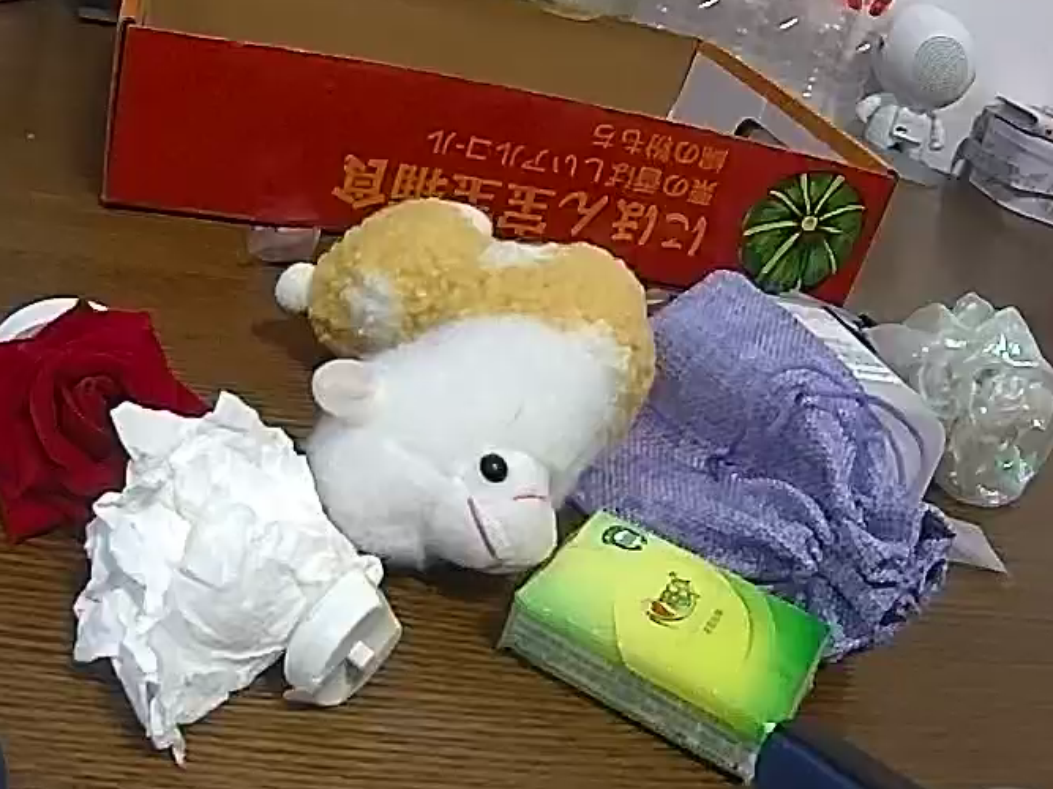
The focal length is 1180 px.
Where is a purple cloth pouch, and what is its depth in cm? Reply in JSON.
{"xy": [785, 444], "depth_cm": 29.9}
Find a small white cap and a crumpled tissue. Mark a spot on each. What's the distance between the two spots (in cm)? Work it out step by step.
Small white cap: at (343, 633), depth ≈ 22.6 cm
Crumpled tissue: at (209, 556), depth ≈ 22.6 cm
Gap in the image plane ≈ 3.0 cm
Depth gap = 22.6 - 22.6 = 0.0 cm
Straight-line distance = sqrt(gap in the image plane^2 + depth gap^2) = sqrt(3.0^2 + 0.0^2) = 3.0 cm
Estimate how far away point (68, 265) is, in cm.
38.7
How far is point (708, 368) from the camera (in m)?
0.326
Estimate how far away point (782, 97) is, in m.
0.567
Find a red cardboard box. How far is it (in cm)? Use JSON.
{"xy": [483, 142], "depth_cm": 43.3}
